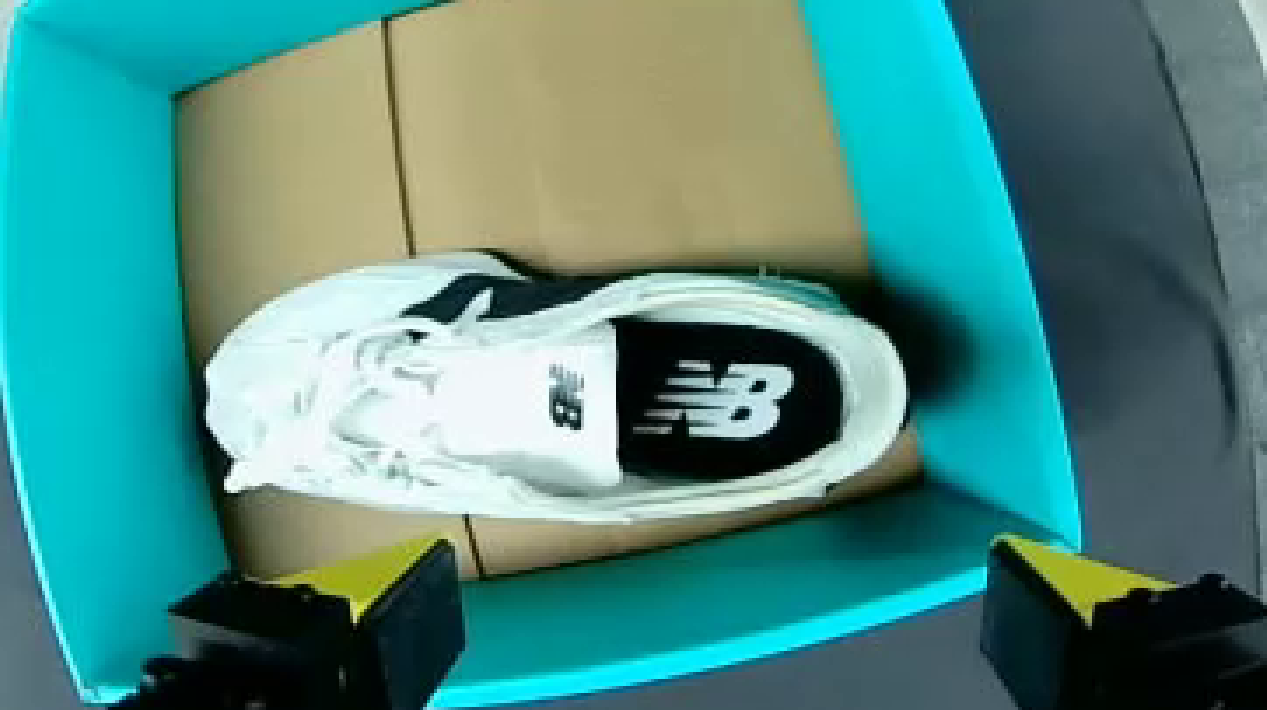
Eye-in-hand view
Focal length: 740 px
which one closer to camera, the shoebox located at [607, 15] or the tongue?
tongue
which one closer to camera, the shoe located at [456, 382] or the dark insole?
shoe
Let me know whether the tongue exceeds 3 centimetres in width.
Yes.
